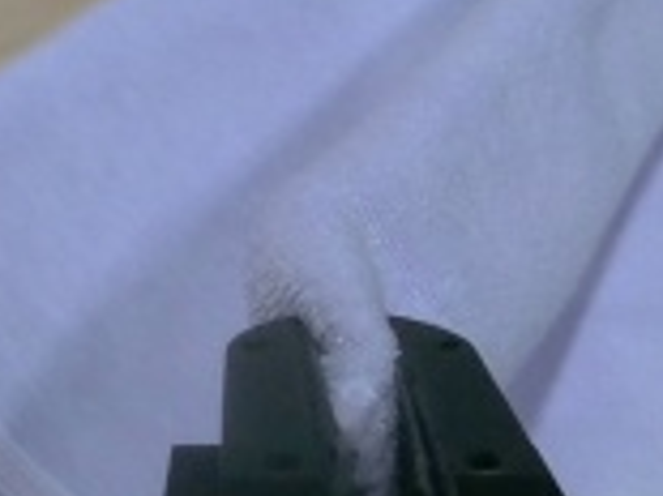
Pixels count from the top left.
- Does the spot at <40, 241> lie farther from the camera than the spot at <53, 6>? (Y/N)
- N
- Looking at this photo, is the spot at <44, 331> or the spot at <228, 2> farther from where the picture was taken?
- The spot at <228, 2>
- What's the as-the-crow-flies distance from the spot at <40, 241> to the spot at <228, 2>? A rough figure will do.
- Roughly 4 in
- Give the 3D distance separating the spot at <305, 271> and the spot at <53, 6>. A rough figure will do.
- Roughly 7 in
